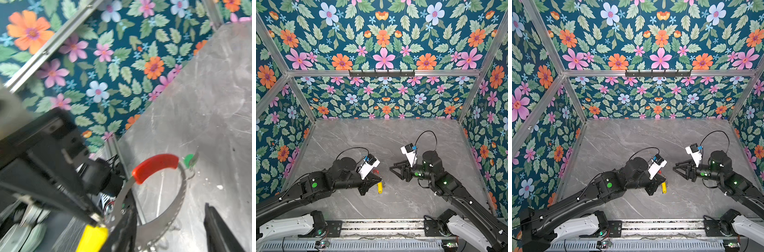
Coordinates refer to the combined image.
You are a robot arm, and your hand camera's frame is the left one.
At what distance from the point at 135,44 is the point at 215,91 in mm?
407

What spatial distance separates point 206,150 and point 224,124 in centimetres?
8.2

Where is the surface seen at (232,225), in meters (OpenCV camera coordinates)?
(0.190, 0.171, 0.244)

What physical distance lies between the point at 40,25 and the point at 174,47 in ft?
1.67

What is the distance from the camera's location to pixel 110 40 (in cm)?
66.8

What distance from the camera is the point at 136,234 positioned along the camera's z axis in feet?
0.48

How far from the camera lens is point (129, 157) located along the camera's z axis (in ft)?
2.01

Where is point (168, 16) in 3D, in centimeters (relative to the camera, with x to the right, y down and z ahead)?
(18.6, -45.3, 66.2)

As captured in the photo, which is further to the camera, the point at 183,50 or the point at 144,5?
the point at 183,50

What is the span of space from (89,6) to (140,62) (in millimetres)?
254

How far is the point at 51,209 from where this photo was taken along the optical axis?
155 millimetres

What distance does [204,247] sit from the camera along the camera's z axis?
0.868 feet

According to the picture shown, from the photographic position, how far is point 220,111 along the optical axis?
39.3 cm

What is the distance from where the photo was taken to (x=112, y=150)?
2.368ft

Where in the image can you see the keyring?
(177, 202)

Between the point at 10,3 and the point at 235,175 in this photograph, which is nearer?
the point at 235,175

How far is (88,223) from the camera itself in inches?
5.62
